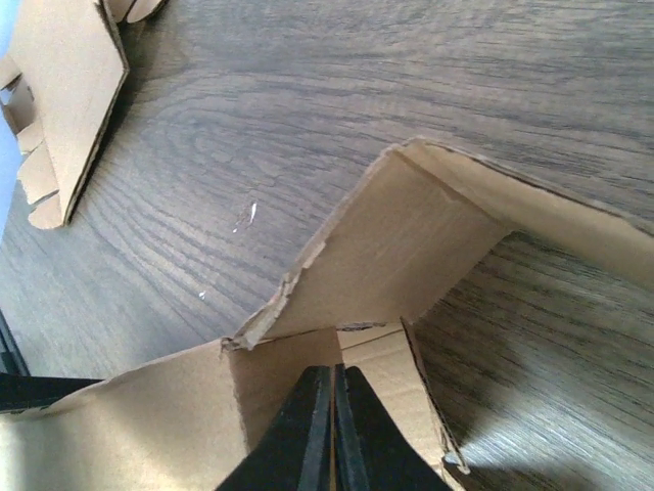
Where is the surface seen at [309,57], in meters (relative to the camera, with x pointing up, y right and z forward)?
(0.100, -0.009, 0.212)

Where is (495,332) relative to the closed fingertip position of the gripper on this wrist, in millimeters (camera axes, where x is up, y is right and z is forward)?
(4, 57, 41)

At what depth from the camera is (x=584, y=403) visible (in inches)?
4.65

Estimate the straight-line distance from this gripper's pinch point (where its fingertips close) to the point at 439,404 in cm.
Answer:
6.9

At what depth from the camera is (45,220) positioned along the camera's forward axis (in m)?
0.41

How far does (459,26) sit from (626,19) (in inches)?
2.23

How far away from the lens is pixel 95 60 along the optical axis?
36.7 cm

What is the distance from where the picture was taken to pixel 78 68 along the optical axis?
1.310 feet

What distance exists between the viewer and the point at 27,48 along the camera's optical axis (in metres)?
0.51

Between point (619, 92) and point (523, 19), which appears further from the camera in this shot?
point (523, 19)

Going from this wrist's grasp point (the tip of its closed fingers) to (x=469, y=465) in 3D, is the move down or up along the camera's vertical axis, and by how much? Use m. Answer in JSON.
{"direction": "down", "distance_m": 0.042}

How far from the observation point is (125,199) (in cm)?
33.0

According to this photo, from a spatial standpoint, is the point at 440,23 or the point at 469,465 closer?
the point at 469,465

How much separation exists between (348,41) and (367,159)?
0.06m

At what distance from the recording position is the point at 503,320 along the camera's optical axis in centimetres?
13.5

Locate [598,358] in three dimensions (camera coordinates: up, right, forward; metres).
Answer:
(-0.034, 0.081, 0.117)

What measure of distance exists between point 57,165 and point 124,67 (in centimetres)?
18.0

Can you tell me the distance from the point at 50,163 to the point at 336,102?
0.40 m

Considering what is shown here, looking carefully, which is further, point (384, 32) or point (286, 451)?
point (384, 32)

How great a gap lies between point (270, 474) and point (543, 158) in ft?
0.42

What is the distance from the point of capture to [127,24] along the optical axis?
36.9 centimetres

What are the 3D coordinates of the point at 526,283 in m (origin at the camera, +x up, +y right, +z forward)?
(-0.013, 0.067, 0.132)

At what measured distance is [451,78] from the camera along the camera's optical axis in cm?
15.9

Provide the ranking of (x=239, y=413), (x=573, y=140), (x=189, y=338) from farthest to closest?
(x=189, y=338) → (x=573, y=140) → (x=239, y=413)

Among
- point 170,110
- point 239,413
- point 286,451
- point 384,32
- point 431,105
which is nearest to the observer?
point 286,451

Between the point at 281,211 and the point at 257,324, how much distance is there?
128mm

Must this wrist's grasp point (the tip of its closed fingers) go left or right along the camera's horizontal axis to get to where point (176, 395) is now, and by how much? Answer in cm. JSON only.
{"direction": "left", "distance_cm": 3.7}
